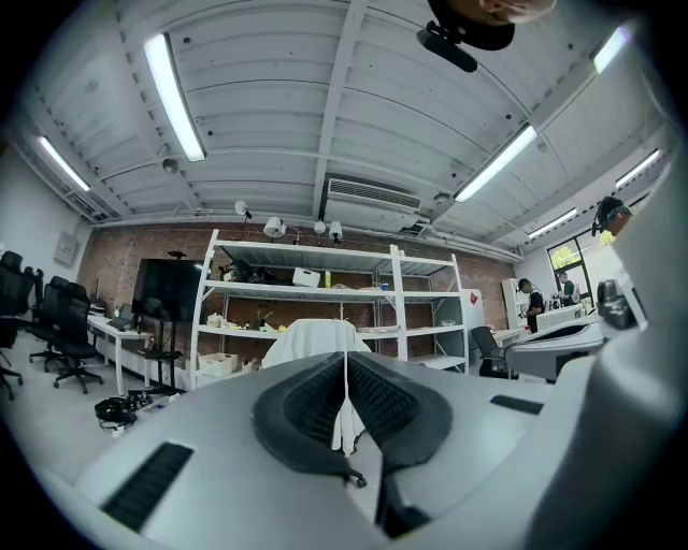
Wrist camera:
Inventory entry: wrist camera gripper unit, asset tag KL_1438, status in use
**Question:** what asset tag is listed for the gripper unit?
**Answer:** KL_1438

**Question:** Distance of point [234, 333] from camera < 50 cm?
**Answer:** nope

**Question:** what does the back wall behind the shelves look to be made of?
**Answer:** It looks like reddish-brown brick.

**Question:** Depth-wise, which is further back, point [275, 223] or the white garment near [315, 339]?
**Answer:** Between point [275, 223] and the white garment near [315, 339], the object deeper in the scene is point [275, 223].

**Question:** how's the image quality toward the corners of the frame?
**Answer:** The corners go black from the fisheye vignetting.

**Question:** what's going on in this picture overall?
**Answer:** A fisheye gripper view of a workshop-like room with black jaws in front, white cloth and shelving beyond them, office chairs to the left and a few people around.

